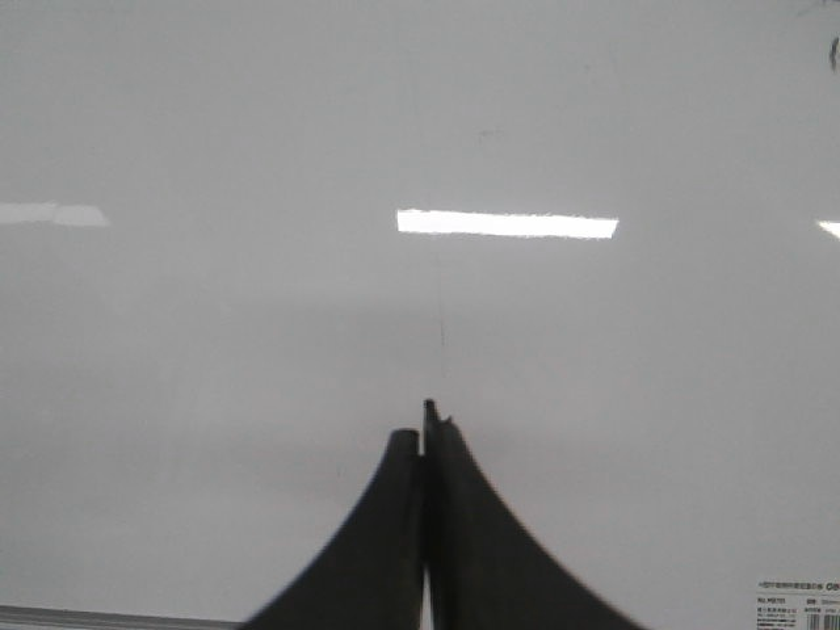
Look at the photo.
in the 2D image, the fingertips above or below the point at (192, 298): Below.
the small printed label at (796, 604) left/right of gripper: Right.
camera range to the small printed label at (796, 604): 294 mm.
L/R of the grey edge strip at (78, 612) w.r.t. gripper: Left.
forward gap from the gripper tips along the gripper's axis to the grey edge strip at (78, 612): 152 mm.
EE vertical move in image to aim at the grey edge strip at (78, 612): Down.
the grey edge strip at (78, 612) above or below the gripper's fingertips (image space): Below.
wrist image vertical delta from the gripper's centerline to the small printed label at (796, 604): Down: 162 mm.
